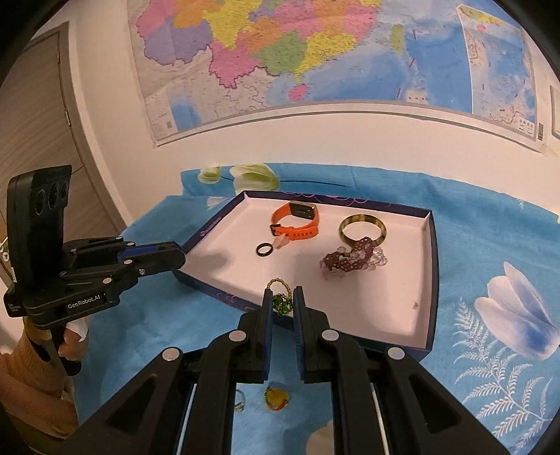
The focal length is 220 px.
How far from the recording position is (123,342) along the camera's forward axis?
19.4 cm

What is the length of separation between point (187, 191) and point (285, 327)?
0.51 metres

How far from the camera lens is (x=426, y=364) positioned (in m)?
0.13

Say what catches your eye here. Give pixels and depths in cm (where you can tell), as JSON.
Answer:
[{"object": "small silver ring", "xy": [240, 404]}, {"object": "black ring", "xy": [263, 249]}, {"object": "purple bead bracelet", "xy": [346, 260]}, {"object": "dark blue tray", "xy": [428, 308], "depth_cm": 15.2}, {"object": "yellow-green bangle", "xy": [362, 229]}, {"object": "orange watch", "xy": [297, 224]}]

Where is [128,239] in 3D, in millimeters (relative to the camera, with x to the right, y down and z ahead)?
(-335, -6, 385)

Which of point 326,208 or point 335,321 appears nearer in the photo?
point 335,321

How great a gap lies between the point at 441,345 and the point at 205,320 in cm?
23.5

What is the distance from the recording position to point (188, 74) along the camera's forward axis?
34.0 centimetres

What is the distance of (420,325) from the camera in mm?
151

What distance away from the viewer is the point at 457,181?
9.45 inches

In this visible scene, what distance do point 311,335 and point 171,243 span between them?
0.15 m

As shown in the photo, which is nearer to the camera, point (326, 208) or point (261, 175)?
point (326, 208)

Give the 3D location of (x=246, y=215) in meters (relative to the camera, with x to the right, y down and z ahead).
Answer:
(-0.058, -0.044, 0.350)

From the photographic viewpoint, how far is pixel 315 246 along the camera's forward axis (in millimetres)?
261

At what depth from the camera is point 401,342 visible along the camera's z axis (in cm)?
14.9

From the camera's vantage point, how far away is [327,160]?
34.9 cm

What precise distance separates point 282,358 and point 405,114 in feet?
1.12

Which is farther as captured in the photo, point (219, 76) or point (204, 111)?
point (204, 111)
